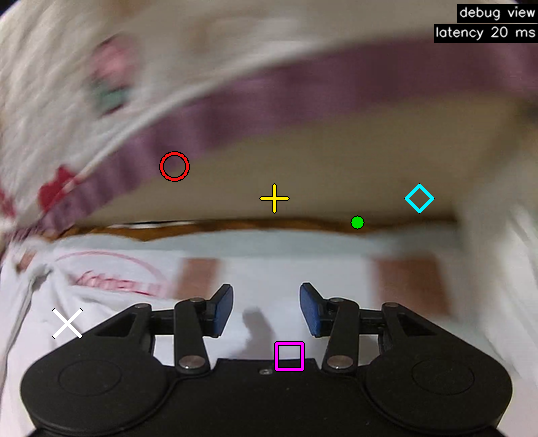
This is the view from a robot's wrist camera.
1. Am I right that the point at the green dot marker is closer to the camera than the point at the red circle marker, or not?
no
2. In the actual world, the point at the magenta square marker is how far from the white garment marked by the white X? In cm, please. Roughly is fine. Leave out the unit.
27
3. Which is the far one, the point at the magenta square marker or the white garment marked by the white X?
white garment marked by the white X
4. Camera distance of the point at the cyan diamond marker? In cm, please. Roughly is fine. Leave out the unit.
20
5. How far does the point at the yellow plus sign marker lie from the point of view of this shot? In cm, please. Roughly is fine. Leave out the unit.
23
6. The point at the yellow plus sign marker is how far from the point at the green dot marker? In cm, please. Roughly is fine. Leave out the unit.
9
